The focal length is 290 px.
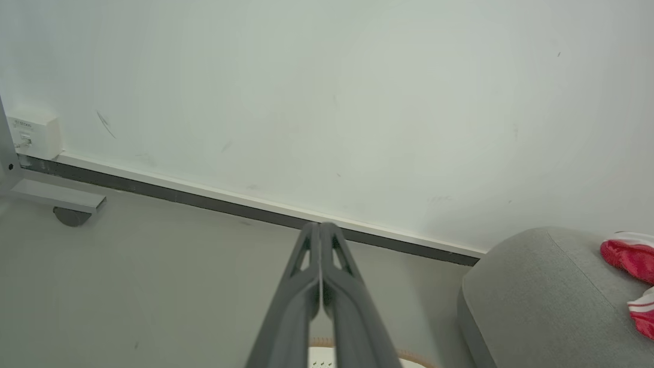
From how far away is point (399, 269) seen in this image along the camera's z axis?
0.832 m

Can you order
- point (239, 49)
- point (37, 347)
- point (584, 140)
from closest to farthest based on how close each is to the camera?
point (37, 347) < point (239, 49) < point (584, 140)

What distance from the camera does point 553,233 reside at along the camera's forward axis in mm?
561

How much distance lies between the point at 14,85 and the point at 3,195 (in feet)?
0.773

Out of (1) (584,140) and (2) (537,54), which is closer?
(2) (537,54)

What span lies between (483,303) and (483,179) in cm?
32.4

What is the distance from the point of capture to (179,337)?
0.477 metres

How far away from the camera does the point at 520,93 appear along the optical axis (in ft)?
2.145

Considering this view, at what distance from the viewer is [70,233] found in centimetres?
56.3

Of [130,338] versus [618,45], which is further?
[618,45]

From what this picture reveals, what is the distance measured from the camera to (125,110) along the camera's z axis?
0.608m

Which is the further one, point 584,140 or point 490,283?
point 584,140

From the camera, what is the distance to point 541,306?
1.587 ft

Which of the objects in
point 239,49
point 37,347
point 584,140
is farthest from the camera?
point 584,140

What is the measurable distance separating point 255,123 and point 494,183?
24.63 inches

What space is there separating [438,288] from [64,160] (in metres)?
1.013

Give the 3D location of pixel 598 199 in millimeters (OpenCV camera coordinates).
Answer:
(773, 43, 826)

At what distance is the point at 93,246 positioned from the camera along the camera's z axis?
0.560 metres

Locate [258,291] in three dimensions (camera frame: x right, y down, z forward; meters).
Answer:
(-0.151, 0.238, 0.614)

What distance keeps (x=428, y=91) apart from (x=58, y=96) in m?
0.784

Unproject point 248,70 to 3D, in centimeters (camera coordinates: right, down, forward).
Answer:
(-15.8, -22.7, 59.1)

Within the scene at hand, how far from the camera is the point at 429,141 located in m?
0.702

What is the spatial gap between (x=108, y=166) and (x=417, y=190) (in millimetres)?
772
